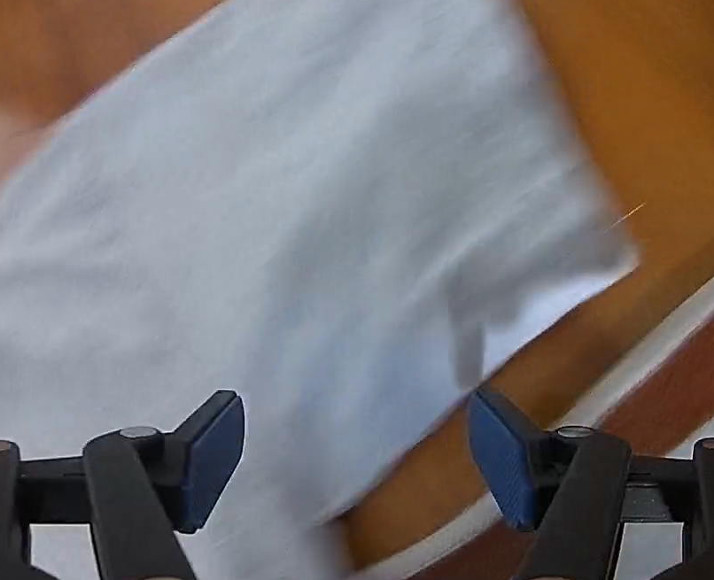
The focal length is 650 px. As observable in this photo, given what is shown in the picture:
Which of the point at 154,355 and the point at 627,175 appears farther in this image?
the point at 154,355

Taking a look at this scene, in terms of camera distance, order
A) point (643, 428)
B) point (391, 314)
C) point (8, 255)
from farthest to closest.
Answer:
1. point (8, 255)
2. point (391, 314)
3. point (643, 428)

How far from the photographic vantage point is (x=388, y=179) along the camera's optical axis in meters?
0.210

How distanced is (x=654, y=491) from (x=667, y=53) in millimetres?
150

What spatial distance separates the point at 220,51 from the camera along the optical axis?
0.269 metres

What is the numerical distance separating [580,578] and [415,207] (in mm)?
155

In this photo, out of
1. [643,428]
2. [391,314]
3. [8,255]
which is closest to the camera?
[643,428]

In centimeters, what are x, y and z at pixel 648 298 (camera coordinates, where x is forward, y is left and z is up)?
(17.3, -8.2, -0.3)

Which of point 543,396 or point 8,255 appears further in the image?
point 8,255

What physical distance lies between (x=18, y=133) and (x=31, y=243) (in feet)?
0.417

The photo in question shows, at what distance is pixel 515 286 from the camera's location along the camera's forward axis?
0.640ft

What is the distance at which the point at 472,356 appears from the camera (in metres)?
0.197

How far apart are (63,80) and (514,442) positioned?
1.211 ft

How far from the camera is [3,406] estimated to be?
313mm

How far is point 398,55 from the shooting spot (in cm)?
21.8

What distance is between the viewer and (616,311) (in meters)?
0.178

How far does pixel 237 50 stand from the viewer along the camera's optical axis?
0.863ft

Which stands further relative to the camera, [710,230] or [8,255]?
[8,255]

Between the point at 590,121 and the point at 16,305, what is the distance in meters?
0.283

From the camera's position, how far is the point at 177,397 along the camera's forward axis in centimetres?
24.1

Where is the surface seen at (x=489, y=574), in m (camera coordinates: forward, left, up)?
(0.180, -0.039, -0.084)

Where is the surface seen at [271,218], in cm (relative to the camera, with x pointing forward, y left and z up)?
(23.2, 3.0, 2.5)

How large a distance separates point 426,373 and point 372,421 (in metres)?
0.023
